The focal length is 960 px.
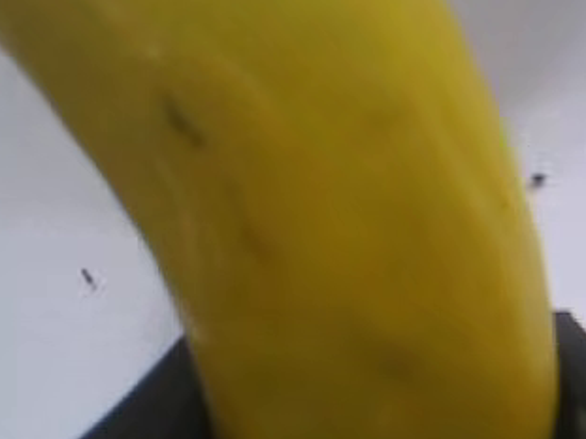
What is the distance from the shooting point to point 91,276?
0.162 m

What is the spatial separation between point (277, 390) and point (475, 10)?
7.8cm

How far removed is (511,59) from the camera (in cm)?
14.5

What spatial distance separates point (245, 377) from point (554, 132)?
0.266 feet

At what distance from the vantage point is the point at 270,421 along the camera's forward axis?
0.088 metres

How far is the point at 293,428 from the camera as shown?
0.087 meters

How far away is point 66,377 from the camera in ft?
0.553

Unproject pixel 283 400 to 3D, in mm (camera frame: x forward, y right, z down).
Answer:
(87, -1, 16)

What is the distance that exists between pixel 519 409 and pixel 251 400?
0.024 m

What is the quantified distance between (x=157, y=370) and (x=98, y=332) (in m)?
0.065

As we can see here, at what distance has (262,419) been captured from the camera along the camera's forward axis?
0.289 ft

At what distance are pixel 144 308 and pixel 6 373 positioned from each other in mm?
26

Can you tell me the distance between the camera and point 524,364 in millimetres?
91

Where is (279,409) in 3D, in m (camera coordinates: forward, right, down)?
(0.087, -0.001, 0.017)

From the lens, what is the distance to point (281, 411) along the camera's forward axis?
87 millimetres

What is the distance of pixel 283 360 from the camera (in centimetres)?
8.7

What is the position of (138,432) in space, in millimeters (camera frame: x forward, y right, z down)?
(91, -14, 19)
